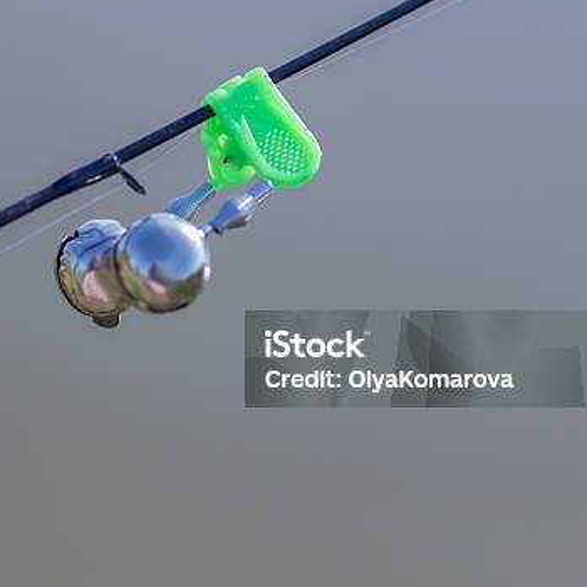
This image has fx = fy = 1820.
Seen from the camera, the perforated green clip located at (257, 135) lies at a depth of 34.1 centimeters.
